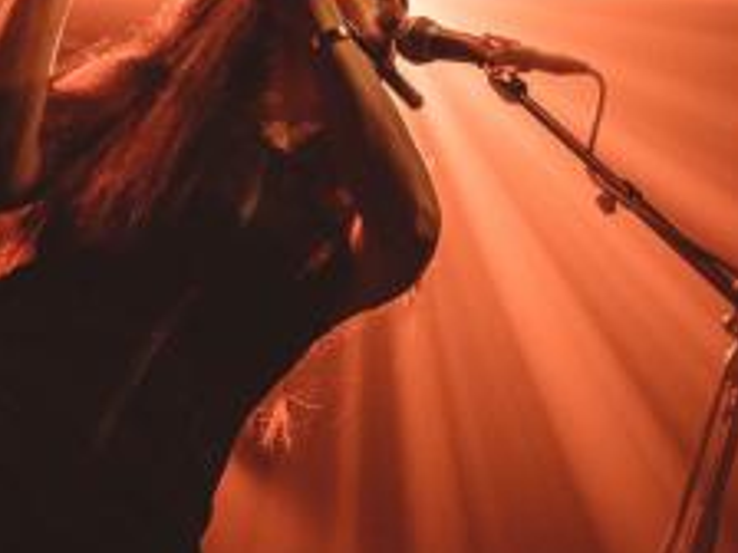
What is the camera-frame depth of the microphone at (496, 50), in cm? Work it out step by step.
Edge pixels: (396, 48), (590, 64)
True size across the line of sight ≈ 37.7 cm
Apparent size = √((590 − 396)² + (64 − 48)²) = 195 px
Focal length ≈ 1100 px
Distance from the camera = focal length × true size ÷ apparent size = 1100 × 37.7 ÷ 195 = 212.7 cm
